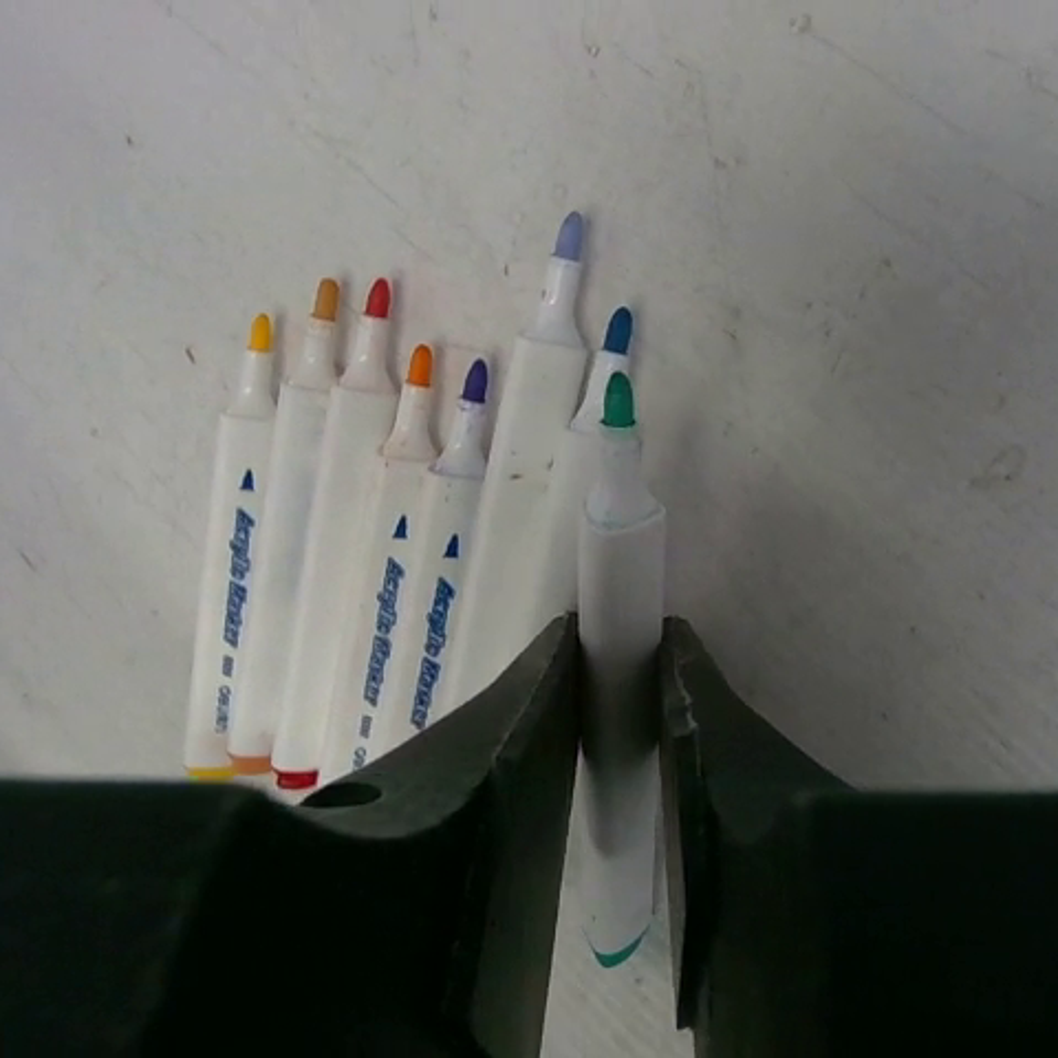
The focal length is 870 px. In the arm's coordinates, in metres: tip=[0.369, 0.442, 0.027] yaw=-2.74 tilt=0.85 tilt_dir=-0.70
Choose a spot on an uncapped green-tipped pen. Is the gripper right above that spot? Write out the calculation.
Uncapped green-tipped pen: pixel (620, 618)
Spot straight below the gripper: (634, 631)
Gap right in the picture: about 0.007 m
Gap up in the picture: about 0.007 m
Picture right, in the arm's axes = (cos(yaw), sin(yaw)) = (cos(-2.74), sin(-2.74)) = (-0.920, -0.391)
Picture up, in the arm's axes = (-sin(yaw), cos(yaw)) = (0.391, -0.920)
Move = gap right * picture right + gap up * picture up = 0.007 * (-0.920, -0.391) + 0.007 * (0.391, -0.920) = (-0.004, -0.009) m
Goal = tip + move = (0.369, 0.442) + (-0.004, -0.009) = (0.365, 0.433) m
Length of the move = sqrt((-0.004)^2 + (-0.009)^2) = 0.010 m
Lined up (within 0.02 m)? 0.010 < 0.02, so yes
